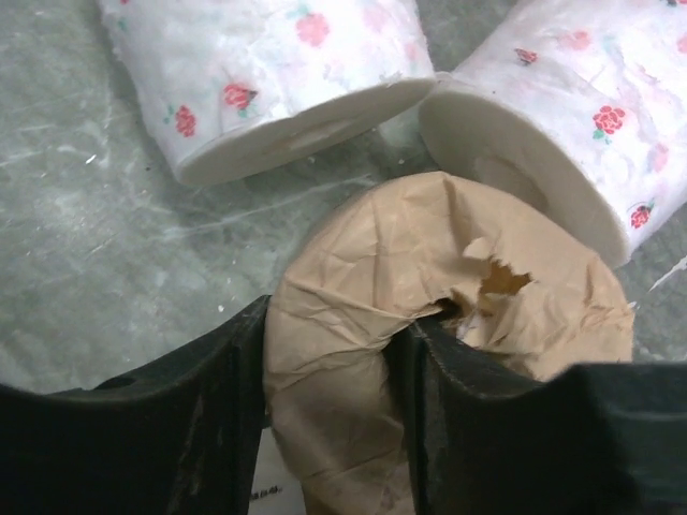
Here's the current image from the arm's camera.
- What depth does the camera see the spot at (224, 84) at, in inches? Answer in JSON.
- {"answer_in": 4.7}
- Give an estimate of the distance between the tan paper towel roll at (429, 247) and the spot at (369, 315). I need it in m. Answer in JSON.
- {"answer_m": 0.025}
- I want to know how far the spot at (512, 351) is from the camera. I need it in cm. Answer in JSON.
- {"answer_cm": 11.3}
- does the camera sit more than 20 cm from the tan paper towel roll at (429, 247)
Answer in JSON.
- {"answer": false}
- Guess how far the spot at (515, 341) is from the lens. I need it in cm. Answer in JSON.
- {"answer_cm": 11.3}
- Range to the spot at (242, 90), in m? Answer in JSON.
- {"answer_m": 0.120}
